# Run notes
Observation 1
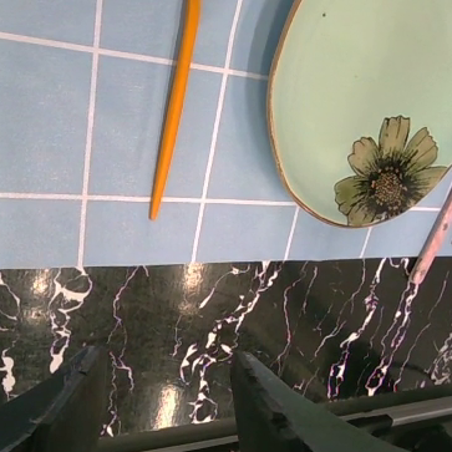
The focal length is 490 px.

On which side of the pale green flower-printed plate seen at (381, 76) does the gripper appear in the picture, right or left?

left

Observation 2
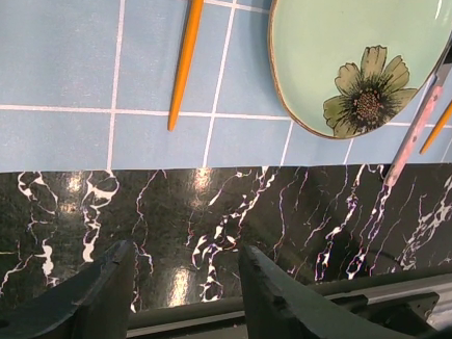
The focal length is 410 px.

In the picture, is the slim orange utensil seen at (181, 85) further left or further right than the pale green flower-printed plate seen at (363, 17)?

left

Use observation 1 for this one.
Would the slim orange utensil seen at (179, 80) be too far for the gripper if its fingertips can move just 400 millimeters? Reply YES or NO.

NO.

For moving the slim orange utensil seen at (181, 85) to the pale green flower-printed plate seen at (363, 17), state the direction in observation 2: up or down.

up

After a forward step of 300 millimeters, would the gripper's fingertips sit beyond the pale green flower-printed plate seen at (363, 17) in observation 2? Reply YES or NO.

YES.

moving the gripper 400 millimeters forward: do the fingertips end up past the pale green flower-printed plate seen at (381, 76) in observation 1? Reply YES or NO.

YES.

